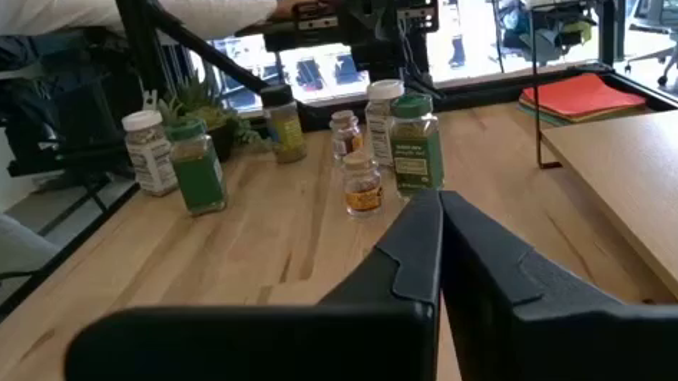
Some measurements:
Would going 7 inches forward take the gripper's fingertips beyond the green-lidded spice jar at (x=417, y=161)? (yes/no)
no
Would a 30 inches advance along the gripper axis move the fingertips beyond the level of the green lid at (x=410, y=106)? (yes/no)
yes
